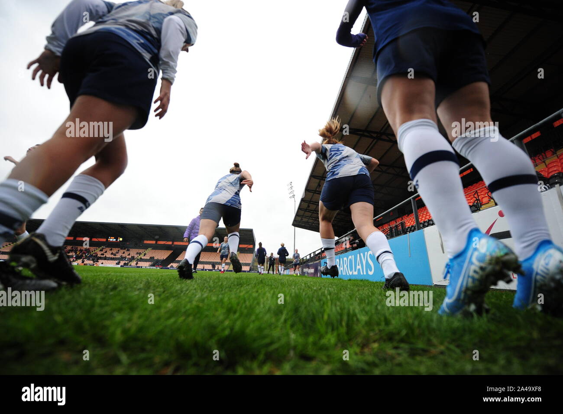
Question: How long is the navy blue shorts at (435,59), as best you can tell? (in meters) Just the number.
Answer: 0.389

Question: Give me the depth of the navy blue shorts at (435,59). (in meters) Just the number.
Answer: 0.991

